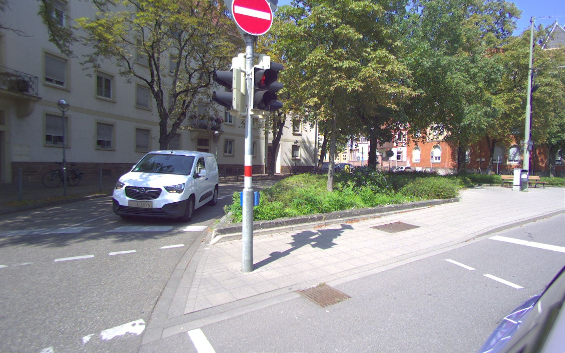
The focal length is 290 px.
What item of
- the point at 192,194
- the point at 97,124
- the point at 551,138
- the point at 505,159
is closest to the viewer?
the point at 192,194

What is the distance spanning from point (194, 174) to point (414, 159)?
160 feet

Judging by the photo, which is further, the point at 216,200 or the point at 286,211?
the point at 216,200

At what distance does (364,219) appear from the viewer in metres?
7.85

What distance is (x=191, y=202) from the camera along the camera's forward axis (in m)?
7.40

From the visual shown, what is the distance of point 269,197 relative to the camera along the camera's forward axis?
8631 millimetres

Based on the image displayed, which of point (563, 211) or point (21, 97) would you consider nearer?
point (563, 211)

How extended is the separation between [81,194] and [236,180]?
460 inches

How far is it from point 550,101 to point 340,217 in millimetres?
23195

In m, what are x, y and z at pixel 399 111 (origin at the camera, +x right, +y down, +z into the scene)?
(7.16, -3.52, 17.31)

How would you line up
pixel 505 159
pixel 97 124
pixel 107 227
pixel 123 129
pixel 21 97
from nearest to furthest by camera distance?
pixel 107 227
pixel 21 97
pixel 97 124
pixel 123 129
pixel 505 159

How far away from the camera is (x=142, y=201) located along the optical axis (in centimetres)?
648

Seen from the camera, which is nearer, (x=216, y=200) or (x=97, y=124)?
(x=216, y=200)

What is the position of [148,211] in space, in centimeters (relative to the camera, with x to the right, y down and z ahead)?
(-297, 83, 667)

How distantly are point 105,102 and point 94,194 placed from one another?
9397mm

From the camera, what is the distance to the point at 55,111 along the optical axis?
1547 cm

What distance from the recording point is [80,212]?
800cm

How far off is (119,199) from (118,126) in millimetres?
15002

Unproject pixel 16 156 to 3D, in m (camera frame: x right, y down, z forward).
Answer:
(-12.33, -0.77, 13.73)

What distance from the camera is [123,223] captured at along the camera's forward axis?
22.3ft

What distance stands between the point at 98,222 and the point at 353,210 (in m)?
6.37

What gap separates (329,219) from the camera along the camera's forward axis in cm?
737

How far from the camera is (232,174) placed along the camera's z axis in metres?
26.7
